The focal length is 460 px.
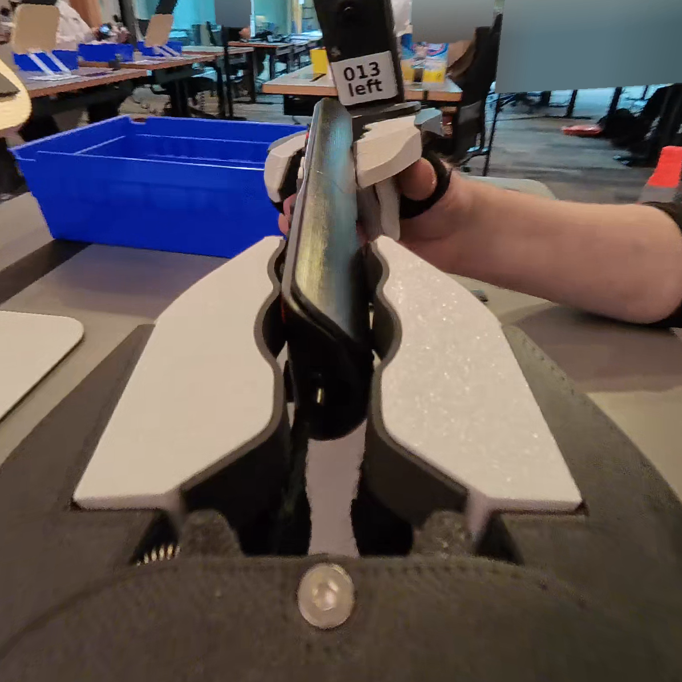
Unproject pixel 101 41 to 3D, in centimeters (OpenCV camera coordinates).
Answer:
(-163.8, -206.1, 283.4)

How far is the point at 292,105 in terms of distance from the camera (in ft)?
5.879

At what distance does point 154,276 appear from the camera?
1.434 ft

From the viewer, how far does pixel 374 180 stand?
0.184 m

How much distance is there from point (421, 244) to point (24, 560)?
0.294 meters

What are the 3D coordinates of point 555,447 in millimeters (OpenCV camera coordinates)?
(32, 15, 72)

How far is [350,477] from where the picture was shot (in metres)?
0.268

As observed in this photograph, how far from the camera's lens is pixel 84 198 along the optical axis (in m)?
0.450

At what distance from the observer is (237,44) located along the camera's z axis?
14.577 feet

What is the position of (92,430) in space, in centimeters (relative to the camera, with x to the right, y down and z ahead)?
(-3.9, 1.3, 7.3)

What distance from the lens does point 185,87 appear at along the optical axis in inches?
144.80

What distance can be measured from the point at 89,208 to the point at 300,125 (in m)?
0.271

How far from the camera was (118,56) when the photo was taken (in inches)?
102.05

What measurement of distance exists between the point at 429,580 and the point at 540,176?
3.907 meters

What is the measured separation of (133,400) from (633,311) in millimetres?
398

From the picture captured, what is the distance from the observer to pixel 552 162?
3.803m
